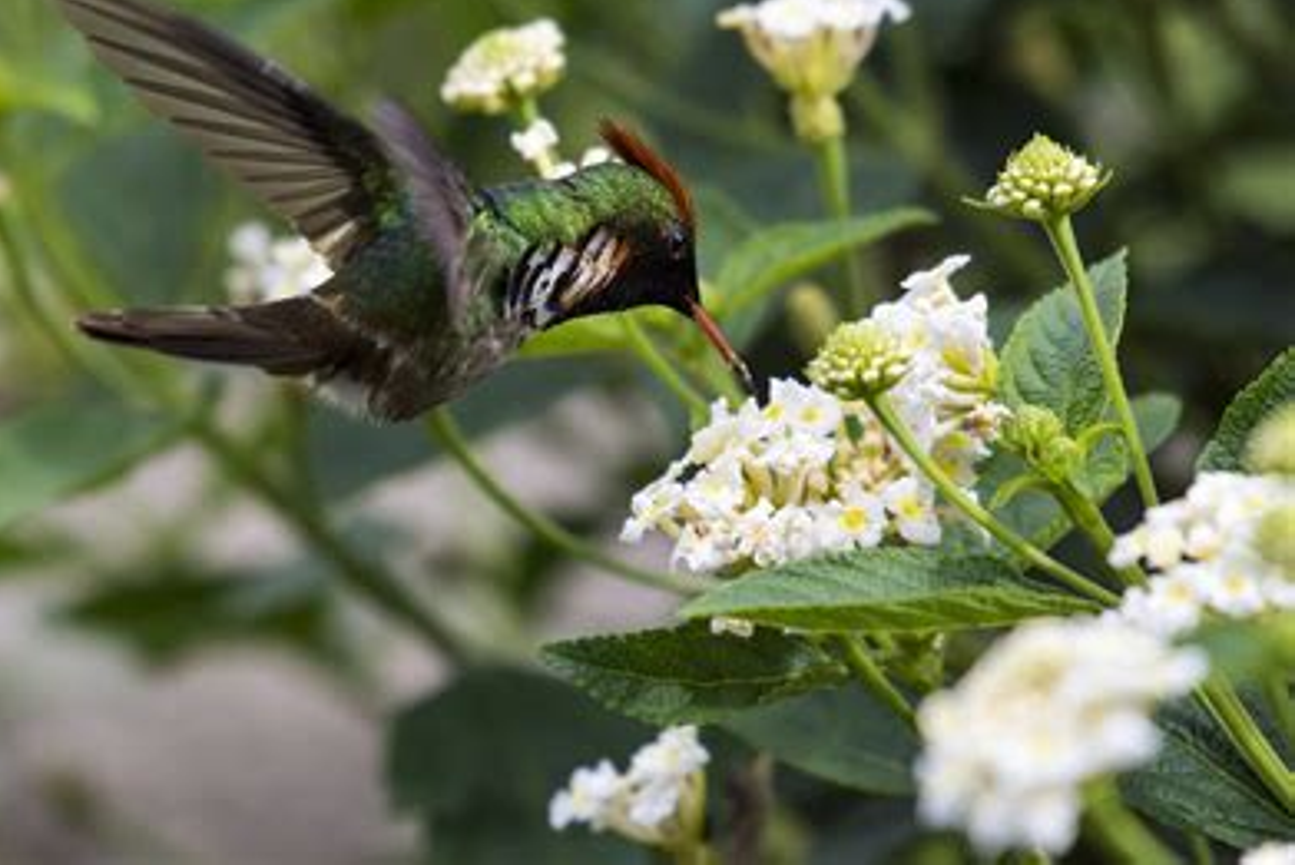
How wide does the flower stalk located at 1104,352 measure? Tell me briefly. Looks like 0.002 m.
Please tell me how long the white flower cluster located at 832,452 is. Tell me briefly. close to 0.040 m
